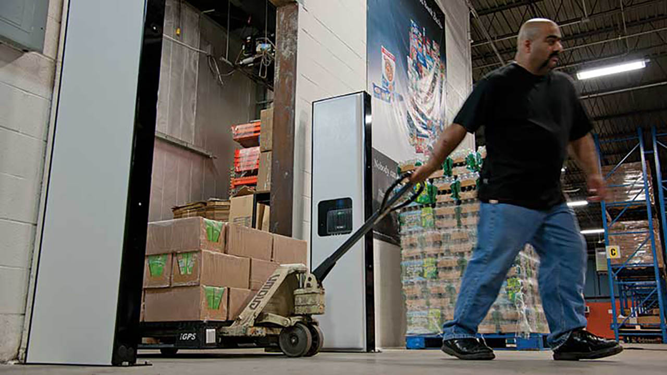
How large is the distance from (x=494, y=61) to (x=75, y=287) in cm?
1455

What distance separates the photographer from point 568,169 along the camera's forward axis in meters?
23.3

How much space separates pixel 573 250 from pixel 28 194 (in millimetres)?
2743

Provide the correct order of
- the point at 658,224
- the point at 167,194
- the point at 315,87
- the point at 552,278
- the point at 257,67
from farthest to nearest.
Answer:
1. the point at 658,224
2. the point at 257,67
3. the point at 167,194
4. the point at 315,87
5. the point at 552,278

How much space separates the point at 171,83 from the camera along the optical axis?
927cm

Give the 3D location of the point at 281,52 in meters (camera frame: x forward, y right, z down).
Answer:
(5.88, -0.50, -1.31)

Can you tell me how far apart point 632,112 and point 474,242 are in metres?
15.2

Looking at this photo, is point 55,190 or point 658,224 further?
point 658,224

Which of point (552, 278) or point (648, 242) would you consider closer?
point (552, 278)

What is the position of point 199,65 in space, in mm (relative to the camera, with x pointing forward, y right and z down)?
(9992, -2204, -2006)

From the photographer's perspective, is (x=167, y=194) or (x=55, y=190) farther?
(x=167, y=194)

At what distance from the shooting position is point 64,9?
3.29 meters

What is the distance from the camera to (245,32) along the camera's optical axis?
436 inches

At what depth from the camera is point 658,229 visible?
14156 millimetres

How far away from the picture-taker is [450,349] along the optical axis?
121 inches

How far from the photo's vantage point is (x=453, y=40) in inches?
440

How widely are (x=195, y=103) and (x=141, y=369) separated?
25.7 feet

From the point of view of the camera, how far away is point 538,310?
5.99 meters

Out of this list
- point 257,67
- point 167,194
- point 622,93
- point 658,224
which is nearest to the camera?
point 167,194

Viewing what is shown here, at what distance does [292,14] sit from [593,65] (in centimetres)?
1246

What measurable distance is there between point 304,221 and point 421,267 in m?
1.48

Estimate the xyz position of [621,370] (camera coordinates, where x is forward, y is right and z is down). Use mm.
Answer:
(2426, 1155, 731)

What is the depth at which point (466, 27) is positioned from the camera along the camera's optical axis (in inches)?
488
